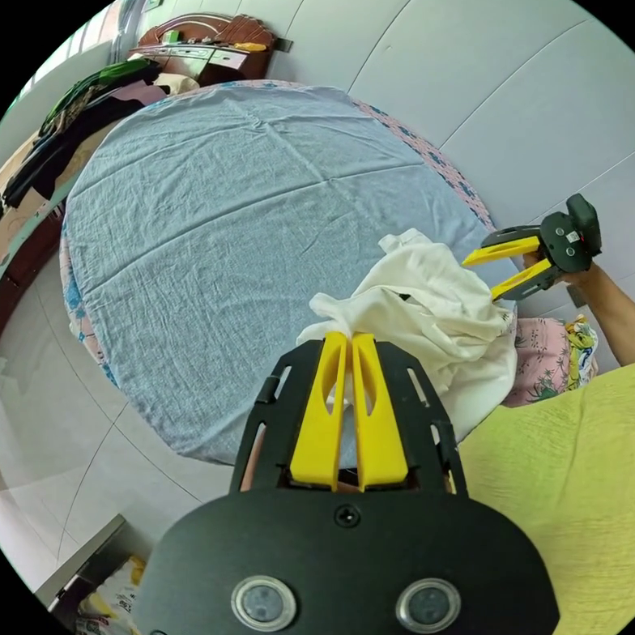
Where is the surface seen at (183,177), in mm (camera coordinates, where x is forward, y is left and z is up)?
(502, 368, 375)

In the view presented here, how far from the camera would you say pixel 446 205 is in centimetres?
82.0

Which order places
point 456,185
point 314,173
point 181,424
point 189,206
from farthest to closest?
point 456,185, point 314,173, point 189,206, point 181,424

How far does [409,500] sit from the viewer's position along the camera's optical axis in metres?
0.044

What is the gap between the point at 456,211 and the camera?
0.828 m

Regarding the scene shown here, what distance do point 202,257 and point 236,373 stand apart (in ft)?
0.826

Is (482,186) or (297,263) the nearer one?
(297,263)

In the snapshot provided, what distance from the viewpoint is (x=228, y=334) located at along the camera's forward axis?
42.0 centimetres

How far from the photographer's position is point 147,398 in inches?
13.09

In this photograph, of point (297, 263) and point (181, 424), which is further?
point (297, 263)

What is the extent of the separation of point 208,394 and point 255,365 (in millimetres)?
102

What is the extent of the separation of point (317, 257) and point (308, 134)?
1.903ft

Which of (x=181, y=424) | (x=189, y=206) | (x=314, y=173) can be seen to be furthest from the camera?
(x=314, y=173)

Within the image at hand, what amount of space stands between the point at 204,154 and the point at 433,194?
86.5 centimetres

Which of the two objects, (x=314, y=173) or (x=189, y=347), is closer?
(x=189, y=347)

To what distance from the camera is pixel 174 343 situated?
384 millimetres

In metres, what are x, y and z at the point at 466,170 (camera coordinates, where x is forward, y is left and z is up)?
(1.038, -0.855, 0.921)

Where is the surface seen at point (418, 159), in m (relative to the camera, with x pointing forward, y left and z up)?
(0.911, -0.465, 0.797)

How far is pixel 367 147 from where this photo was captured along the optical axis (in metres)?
0.795

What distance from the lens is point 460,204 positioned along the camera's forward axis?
871 mm

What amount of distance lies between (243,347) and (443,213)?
2.878ft

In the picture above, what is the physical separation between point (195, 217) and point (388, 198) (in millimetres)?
589

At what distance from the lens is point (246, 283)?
0.464 metres
